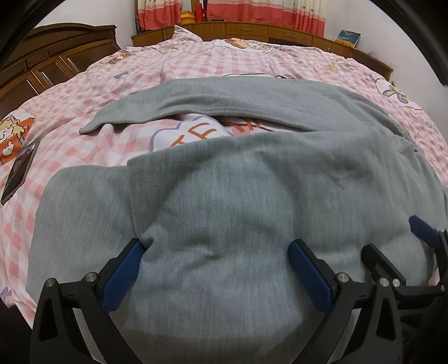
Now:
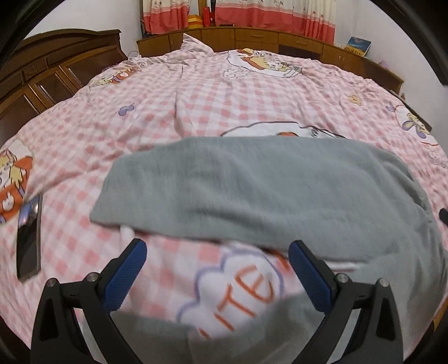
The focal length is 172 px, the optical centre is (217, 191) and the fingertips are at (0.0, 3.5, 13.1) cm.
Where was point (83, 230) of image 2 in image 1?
[71, 139]
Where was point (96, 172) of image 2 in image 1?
[91, 113]
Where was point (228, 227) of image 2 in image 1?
[189, 106]
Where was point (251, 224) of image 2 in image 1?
[209, 100]
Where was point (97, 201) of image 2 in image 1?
[88, 124]
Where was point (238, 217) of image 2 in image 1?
[197, 99]
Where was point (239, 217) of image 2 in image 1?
[198, 99]
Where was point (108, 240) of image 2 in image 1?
[89, 139]
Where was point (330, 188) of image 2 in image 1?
[288, 96]
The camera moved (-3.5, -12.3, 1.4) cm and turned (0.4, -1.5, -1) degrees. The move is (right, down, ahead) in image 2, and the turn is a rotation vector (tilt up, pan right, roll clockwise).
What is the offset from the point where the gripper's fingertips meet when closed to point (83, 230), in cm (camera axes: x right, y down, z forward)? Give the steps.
In image 1: (71, 139)
Lens distortion: too large to triangulate
Depth by eye ≈ 16.0 cm
Right of the camera ≈ -16.3 cm
Down from the camera ≈ 4.8 cm
From the fingertips = (right, down, depth) - fingertips = (-16.3, 4.8, 16.0) - (0.0, 3.5, 13.1) = (-16.3, 1.3, 2.9) cm
If I closed now, would that point be between the fingertips? no
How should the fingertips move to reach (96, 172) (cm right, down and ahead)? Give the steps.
In image 1: (91, 113)
Lens distortion: too large to triangulate
Depth by eye ≈ 23.5 cm
Right of the camera ≈ -20.1 cm
Down from the camera ≈ -3.3 cm
From the fingertips = (right, down, depth) - fingertips = (-20.1, -3.3, 23.5) - (0.0, 3.5, 13.1) = (-20.1, -6.8, 10.4) cm
If I closed now, would that point be between the fingertips? no
